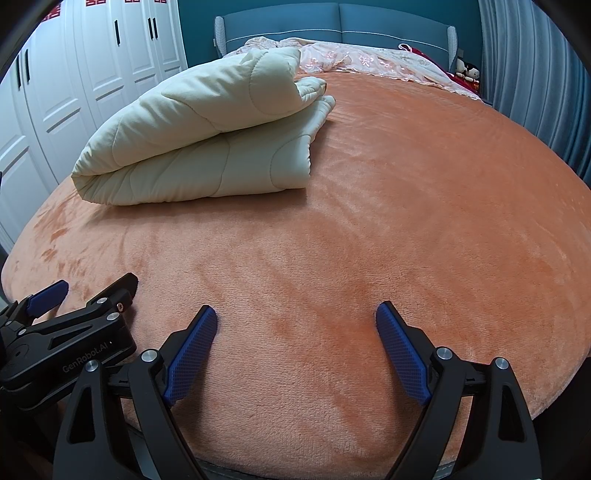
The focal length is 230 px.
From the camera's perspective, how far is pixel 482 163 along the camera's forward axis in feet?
0.700

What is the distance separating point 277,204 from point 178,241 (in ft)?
0.268

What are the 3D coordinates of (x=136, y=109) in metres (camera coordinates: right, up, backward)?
(-0.140, 0.122, -0.136)

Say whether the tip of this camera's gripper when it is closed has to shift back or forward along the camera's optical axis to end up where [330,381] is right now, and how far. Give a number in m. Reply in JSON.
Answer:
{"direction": "back", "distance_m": 0.040}

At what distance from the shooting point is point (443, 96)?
0.655 metres

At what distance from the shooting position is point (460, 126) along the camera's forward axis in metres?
0.331

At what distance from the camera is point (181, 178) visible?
0.174m

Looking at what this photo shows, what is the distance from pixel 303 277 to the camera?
0.128 m

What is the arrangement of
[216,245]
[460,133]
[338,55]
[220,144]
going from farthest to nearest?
[338,55] > [460,133] > [220,144] > [216,245]

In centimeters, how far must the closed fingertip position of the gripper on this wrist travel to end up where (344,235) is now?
5.6

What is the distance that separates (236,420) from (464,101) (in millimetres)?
1247

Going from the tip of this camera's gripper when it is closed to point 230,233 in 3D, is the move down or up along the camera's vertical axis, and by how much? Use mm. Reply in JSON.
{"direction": "up", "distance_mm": 47}

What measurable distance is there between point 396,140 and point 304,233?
20.3cm

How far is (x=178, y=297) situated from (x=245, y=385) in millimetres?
67

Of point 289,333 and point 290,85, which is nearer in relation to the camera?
point 289,333

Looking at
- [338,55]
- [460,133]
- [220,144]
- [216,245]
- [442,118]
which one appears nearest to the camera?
[216,245]

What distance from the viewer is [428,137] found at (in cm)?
26.3

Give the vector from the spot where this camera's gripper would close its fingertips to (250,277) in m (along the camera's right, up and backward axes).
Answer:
(-0.027, 0.020, -0.002)

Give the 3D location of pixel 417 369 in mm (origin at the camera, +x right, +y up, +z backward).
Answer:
(41, -41, -62)

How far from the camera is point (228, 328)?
0.110 metres

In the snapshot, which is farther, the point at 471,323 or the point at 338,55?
the point at 338,55

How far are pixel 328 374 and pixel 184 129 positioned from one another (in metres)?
0.192

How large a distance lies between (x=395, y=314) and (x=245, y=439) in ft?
0.287

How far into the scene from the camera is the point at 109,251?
0.501 feet

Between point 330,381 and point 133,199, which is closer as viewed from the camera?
point 330,381

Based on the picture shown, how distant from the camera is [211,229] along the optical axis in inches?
6.36

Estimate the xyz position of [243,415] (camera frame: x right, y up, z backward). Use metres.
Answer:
(-0.023, -0.074, -0.080)
